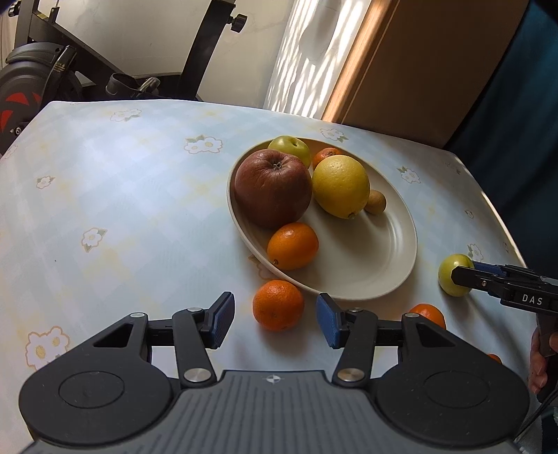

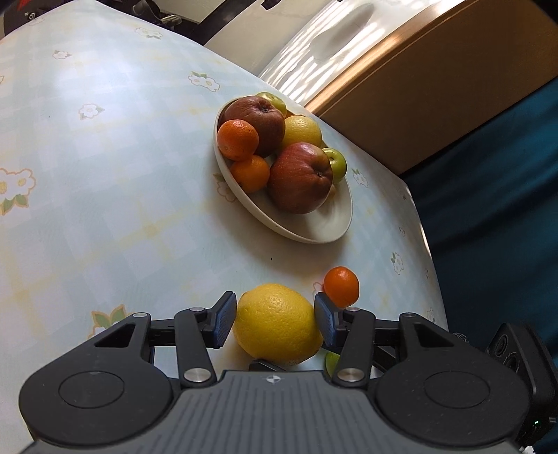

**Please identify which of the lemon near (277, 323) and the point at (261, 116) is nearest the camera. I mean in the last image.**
the lemon near (277, 323)

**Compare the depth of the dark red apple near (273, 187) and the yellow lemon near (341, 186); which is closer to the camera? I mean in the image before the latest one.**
The dark red apple is closer to the camera.

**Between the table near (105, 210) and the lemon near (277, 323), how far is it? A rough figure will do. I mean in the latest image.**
Looks like 143 mm.

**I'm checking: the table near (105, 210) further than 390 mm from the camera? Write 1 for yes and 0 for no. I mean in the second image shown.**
0

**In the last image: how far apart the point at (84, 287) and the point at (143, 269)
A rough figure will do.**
Looks like 46 mm.

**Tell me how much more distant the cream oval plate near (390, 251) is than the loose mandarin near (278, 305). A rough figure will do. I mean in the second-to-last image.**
It's 86 mm deeper.

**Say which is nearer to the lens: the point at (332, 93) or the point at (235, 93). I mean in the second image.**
The point at (235, 93), by the look of it.

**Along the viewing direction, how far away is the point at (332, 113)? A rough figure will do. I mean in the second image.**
It's 496 mm away.

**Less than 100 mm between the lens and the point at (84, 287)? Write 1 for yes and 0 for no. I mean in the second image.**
0

